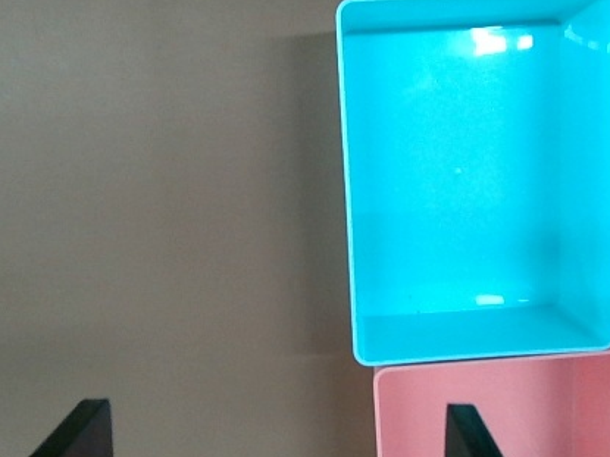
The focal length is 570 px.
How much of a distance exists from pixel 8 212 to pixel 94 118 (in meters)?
0.135

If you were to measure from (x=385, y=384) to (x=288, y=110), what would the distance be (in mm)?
309

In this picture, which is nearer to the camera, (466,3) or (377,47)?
(466,3)

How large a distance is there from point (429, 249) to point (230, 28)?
0.302m

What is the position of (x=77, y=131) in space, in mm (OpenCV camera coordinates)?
(-231, -99, 579)

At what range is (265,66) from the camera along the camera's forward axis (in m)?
0.566

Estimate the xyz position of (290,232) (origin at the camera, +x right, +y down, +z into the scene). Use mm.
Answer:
(-15, 4, 594)

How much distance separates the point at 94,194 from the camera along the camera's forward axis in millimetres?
590

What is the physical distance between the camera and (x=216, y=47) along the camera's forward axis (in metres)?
0.563

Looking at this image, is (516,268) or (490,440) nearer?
(490,440)

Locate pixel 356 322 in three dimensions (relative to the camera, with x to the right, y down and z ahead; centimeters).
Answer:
(4.7, 8.5, 51.6)

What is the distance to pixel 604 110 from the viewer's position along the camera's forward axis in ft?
1.604

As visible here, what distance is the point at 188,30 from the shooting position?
560mm

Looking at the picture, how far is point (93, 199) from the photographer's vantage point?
59.0cm

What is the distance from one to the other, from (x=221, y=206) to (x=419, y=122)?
0.723 feet

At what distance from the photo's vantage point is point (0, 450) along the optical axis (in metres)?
0.638

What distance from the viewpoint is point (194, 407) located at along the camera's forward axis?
2.059 ft

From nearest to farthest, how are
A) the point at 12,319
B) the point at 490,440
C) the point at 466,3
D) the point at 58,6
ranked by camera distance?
the point at 490,440
the point at 466,3
the point at 58,6
the point at 12,319

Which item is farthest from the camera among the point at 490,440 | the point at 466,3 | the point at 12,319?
the point at 12,319

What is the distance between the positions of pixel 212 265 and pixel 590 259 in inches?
14.73

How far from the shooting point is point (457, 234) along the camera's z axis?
0.590 metres

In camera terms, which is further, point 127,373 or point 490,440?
point 127,373

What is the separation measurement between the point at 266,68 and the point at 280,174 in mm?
107
